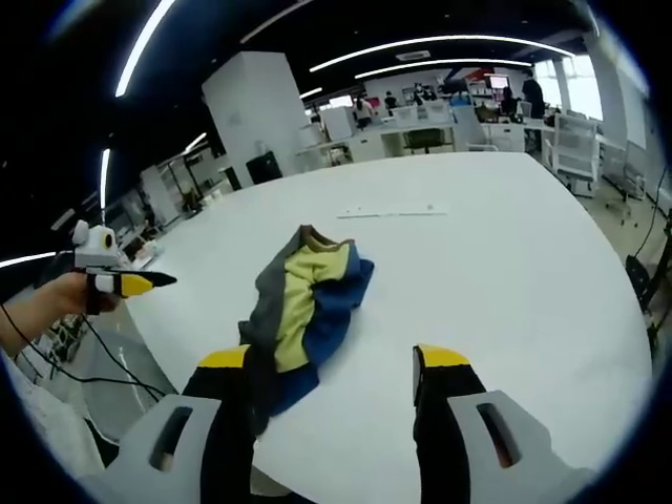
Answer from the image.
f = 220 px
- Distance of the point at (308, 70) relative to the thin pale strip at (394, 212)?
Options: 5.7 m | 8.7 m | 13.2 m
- 5.7 m
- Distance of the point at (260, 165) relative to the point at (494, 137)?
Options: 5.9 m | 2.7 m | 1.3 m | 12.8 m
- 2.7 m
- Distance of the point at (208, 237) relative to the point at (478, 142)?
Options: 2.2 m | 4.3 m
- 2.2 m
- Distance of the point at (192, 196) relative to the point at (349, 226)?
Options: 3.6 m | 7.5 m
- 7.5 m
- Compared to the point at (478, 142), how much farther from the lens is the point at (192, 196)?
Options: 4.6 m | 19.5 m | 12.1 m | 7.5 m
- 4.6 m
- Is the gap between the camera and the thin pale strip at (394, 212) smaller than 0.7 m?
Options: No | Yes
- Yes
